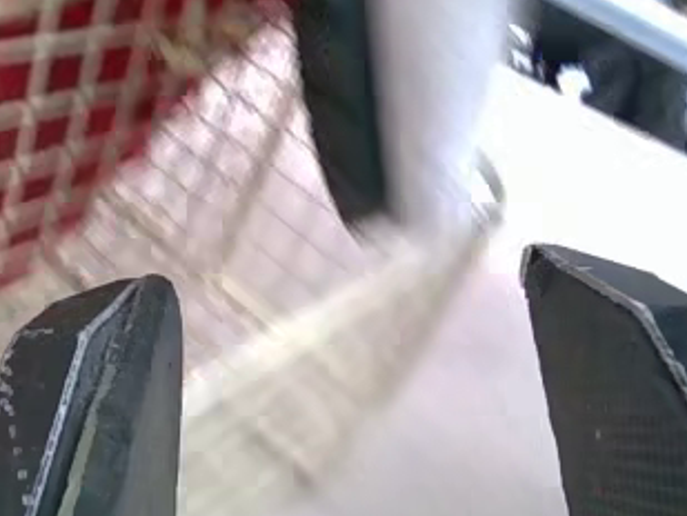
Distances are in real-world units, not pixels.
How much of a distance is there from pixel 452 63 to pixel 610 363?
68 millimetres

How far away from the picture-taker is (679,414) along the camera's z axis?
0.069m

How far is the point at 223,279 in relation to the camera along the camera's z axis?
0.348 metres

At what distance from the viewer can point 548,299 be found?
0.329ft

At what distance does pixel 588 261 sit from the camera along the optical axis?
95mm

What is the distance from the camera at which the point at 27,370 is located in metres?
0.069

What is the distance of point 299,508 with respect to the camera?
273 mm

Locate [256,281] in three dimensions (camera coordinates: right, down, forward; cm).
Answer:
(-3.6, 0.9, 35.7)

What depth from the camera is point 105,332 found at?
7.6 centimetres

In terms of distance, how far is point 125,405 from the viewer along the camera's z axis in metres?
0.069

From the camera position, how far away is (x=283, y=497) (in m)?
0.274

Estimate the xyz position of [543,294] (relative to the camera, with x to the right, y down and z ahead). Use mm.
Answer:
(23, 4, 102)

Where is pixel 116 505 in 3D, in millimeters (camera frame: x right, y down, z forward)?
(-16, 18, 62)
